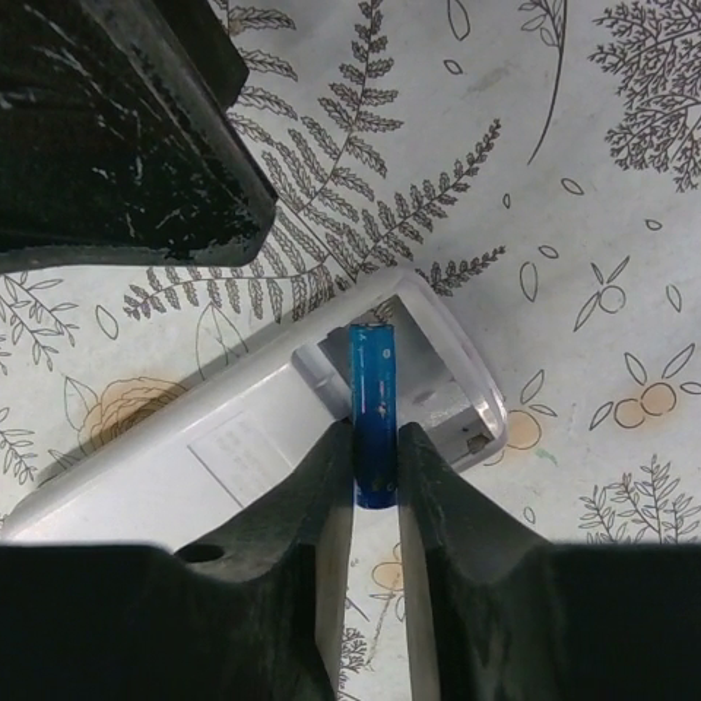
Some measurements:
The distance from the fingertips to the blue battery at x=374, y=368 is 24 mm.
